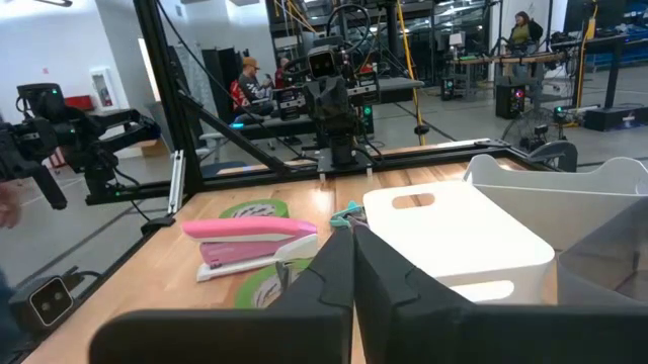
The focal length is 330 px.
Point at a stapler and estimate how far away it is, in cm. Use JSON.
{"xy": [248, 243], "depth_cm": 42.8}
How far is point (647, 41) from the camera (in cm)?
373.1
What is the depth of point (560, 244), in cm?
38.8
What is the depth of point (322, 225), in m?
0.540
